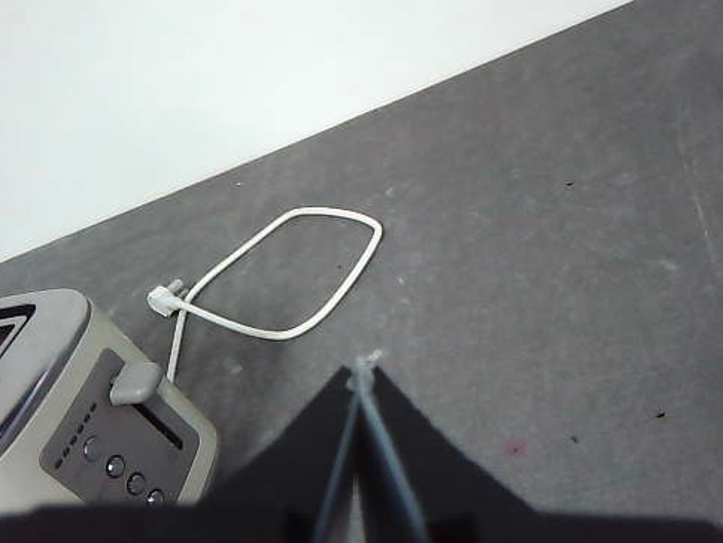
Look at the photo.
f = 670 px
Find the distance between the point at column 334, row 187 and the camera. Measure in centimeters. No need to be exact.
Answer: 73 centimeters
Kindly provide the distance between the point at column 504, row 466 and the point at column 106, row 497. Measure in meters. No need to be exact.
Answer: 0.24 meters
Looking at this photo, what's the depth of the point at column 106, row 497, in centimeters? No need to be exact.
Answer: 41 centimeters
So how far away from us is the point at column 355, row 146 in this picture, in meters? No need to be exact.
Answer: 0.78 meters
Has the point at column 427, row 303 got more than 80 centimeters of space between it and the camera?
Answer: no
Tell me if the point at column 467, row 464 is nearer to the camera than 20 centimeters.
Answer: yes
